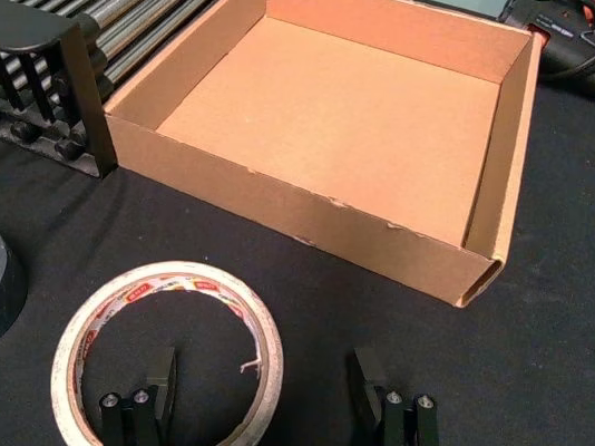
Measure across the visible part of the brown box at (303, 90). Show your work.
True size ~ 20.1 cm
Edges: (177, 38), (519, 180)
Size in the image = sqrt((519 - 177)**2 + (180 - 38)**2) = 370 px
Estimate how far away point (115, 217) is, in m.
0.23
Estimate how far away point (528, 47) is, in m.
0.28
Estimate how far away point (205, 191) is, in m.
0.23
